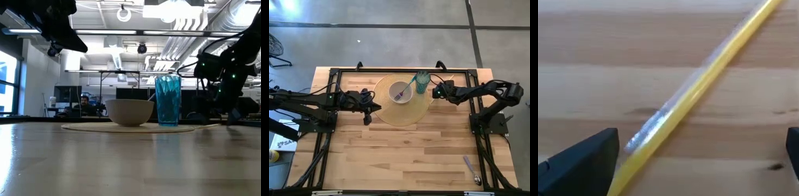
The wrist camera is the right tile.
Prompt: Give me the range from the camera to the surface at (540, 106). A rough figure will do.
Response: 5 inches

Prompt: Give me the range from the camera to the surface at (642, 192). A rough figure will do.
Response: 4 inches

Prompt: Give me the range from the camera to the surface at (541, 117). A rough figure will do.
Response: 5 inches

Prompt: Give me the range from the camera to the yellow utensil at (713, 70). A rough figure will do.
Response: 5 inches

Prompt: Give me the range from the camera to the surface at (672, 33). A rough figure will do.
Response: 5 inches

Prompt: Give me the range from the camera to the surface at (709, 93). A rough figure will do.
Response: 5 inches

